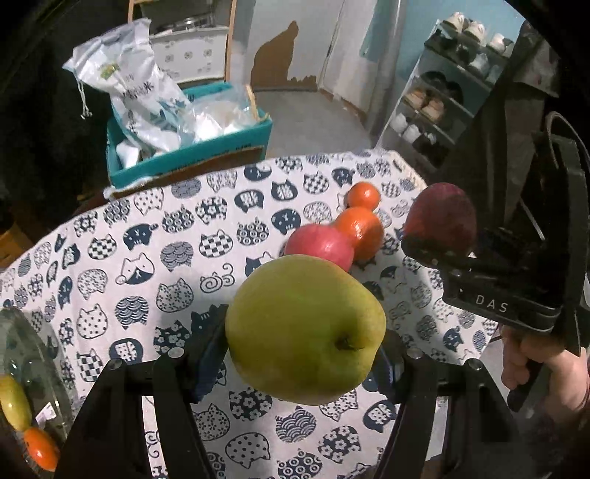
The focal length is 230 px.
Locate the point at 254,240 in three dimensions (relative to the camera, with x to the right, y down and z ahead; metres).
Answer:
(-0.047, -0.010, 0.272)

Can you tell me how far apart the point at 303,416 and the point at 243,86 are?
51.3 cm

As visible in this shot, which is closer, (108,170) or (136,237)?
(136,237)

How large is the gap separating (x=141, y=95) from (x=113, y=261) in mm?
334

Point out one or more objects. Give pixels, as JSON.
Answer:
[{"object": "glass bowl", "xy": [22, 354]}]

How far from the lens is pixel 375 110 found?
3.790ft

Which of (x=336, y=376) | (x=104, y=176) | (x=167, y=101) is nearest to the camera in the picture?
(x=336, y=376)

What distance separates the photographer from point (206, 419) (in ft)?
0.508

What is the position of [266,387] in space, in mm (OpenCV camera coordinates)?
(-11, 55, 76)

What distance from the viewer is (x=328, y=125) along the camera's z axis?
1.198m

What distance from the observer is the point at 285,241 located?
0.927 feet

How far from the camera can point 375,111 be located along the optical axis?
3.800ft

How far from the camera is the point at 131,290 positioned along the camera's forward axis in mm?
195

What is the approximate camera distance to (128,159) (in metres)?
0.347

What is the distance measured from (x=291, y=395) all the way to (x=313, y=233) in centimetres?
16.7

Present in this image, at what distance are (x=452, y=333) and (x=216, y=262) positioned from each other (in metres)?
0.330

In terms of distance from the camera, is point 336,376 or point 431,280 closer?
point 336,376

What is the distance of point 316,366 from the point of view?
0.219 feet
